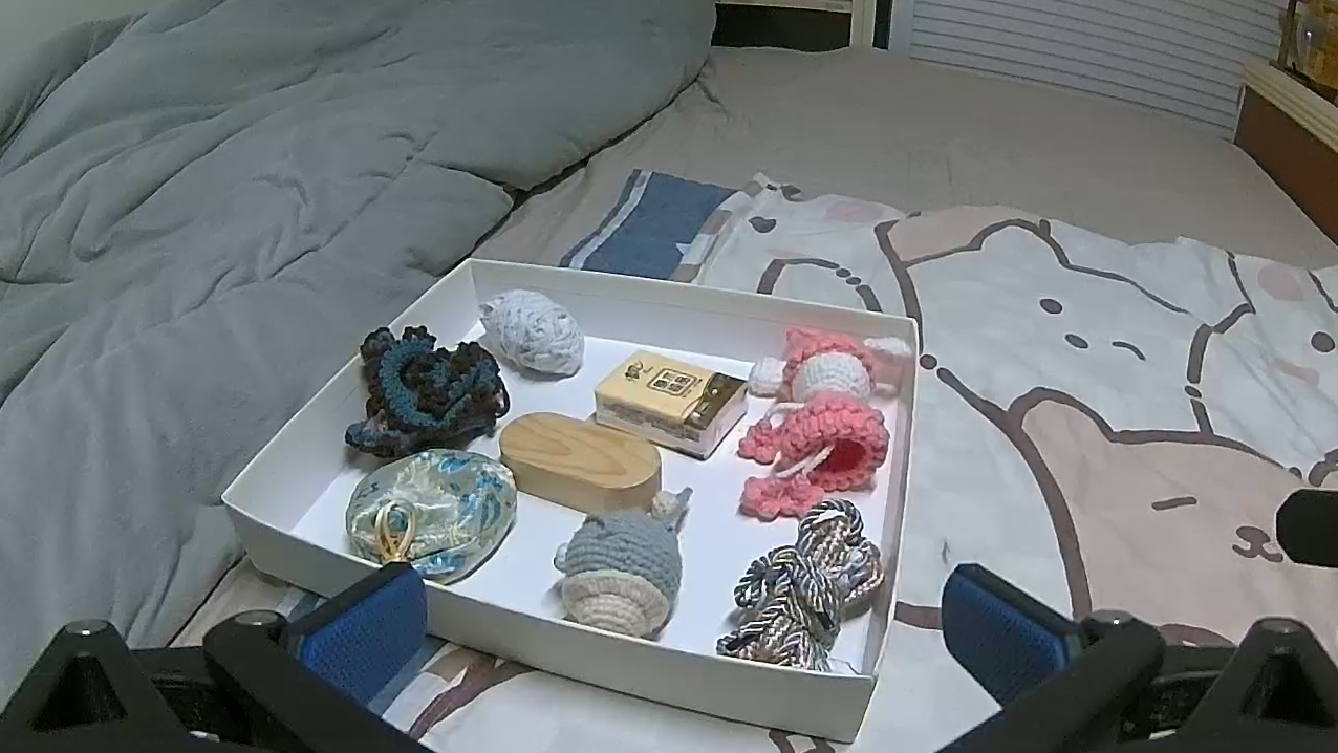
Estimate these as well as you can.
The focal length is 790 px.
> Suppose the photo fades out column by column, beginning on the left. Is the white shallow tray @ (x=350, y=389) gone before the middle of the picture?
Yes
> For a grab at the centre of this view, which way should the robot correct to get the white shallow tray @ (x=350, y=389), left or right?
Left
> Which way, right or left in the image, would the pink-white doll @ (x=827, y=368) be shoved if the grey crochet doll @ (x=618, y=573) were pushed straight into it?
Right
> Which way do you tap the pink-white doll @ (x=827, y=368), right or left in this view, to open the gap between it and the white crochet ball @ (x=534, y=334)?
Right
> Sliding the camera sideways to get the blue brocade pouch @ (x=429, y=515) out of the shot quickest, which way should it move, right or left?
Right
